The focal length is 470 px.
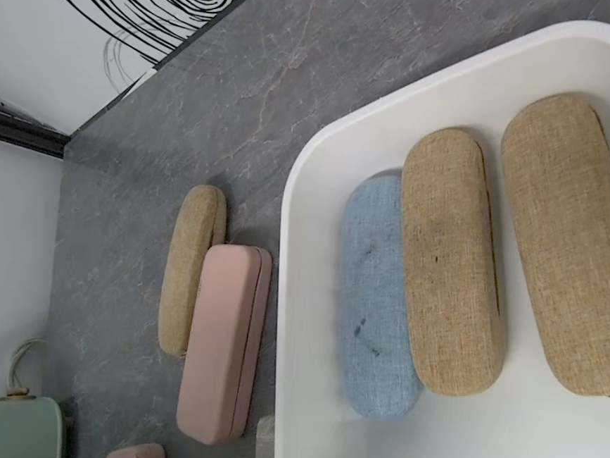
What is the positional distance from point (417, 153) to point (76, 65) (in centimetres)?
64.4

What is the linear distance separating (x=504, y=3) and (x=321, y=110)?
18.5 cm

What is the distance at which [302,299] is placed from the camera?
0.334 meters

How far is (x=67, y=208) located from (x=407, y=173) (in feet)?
2.172

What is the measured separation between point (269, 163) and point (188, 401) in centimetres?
22.0

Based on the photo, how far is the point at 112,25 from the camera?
2.361 ft

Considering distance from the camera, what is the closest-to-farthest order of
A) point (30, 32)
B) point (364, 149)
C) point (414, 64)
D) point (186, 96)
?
point (364, 149), point (414, 64), point (186, 96), point (30, 32)

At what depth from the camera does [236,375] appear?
43.3cm

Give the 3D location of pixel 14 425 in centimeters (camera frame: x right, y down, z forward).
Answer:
(-32.0, 21.3, 63.3)

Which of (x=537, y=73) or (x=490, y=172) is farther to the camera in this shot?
(x=490, y=172)

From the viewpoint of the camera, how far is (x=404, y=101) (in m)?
0.302

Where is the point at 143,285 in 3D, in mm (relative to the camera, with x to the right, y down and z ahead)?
(-180, 64, 622)

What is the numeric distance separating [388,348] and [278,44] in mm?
341

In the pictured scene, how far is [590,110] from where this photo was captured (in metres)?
0.239

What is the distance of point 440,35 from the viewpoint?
0.370 m

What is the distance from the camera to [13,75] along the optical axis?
0.830 metres

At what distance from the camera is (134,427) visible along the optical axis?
572mm

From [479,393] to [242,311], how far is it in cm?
22.7

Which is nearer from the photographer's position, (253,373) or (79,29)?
(253,373)

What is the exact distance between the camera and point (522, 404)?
0.259m

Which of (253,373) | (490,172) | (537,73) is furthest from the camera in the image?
(253,373)

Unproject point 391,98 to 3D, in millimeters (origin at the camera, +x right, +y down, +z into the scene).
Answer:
(57, -78, 305)

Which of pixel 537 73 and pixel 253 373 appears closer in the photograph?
pixel 537 73
